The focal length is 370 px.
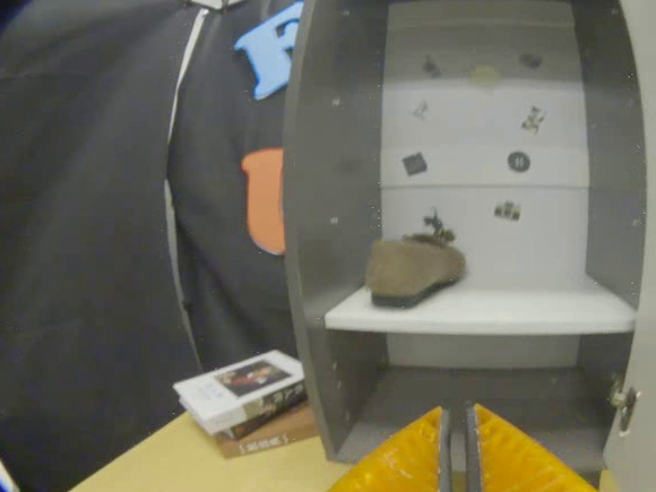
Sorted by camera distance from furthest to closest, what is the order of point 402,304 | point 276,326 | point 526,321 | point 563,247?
point 276,326
point 563,247
point 402,304
point 526,321

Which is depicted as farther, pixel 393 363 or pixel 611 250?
pixel 393 363

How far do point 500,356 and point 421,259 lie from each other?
29.5cm

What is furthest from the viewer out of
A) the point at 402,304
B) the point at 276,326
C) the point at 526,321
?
the point at 276,326

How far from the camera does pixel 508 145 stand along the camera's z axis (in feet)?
1.70

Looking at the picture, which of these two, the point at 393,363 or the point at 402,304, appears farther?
the point at 393,363

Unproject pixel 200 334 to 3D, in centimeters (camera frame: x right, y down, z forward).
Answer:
(-41.3, 29.3, 108.6)

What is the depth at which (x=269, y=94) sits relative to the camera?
0.96 m

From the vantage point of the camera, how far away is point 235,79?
1.02 meters

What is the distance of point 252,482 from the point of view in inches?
18.17

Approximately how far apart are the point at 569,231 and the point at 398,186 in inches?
11.48

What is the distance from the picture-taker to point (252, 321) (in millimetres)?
993

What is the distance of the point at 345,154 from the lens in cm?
46.3

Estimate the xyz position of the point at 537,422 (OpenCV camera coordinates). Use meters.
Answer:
(0.246, 0.256, 0.358)

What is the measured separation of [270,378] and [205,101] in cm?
93.4

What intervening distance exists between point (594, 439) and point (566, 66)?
2.144ft

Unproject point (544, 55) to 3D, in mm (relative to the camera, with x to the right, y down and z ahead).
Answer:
(326, -388, 475)

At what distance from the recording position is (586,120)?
0.45 metres

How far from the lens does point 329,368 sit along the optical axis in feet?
1.31

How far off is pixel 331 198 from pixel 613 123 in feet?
1.20

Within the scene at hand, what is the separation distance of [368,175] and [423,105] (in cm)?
17.8

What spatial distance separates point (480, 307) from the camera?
37.2 cm

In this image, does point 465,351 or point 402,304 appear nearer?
point 402,304
